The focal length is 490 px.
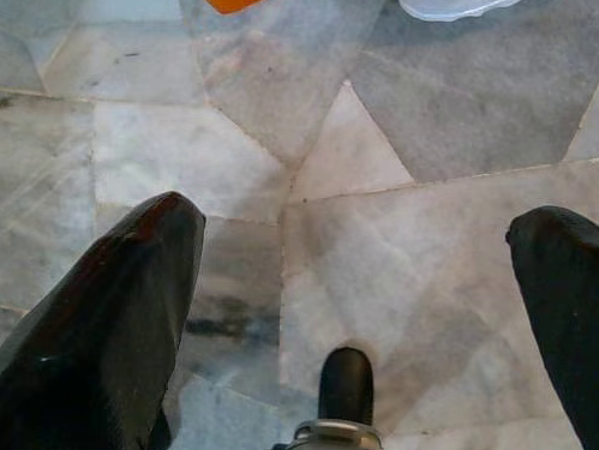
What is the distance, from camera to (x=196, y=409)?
653 millimetres

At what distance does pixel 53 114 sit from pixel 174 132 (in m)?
0.189

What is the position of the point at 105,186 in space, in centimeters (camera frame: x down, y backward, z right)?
(-5.5, -70.2, -27.8)

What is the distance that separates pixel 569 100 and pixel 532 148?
0.278ft

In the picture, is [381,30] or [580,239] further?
[381,30]

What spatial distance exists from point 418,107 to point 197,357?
0.452 m

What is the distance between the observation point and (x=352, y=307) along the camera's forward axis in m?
0.648

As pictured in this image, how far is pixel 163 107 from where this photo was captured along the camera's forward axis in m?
0.704

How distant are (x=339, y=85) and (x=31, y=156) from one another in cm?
46.0

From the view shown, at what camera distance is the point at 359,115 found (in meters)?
0.667

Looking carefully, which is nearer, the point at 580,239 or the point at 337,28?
the point at 580,239

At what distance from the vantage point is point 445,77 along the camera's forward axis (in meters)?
0.657

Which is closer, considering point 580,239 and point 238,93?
point 580,239

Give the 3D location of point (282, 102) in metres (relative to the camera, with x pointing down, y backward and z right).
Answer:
(-0.173, -0.683, -0.024)

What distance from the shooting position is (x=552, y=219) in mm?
92

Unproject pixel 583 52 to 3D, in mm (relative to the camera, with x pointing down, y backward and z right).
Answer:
(-237, -641, 390)

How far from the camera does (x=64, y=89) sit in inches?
28.63

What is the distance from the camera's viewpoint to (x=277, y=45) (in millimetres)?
691

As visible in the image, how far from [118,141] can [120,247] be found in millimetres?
685

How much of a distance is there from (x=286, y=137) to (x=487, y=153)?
10.88 inches

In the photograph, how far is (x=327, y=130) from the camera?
672 mm
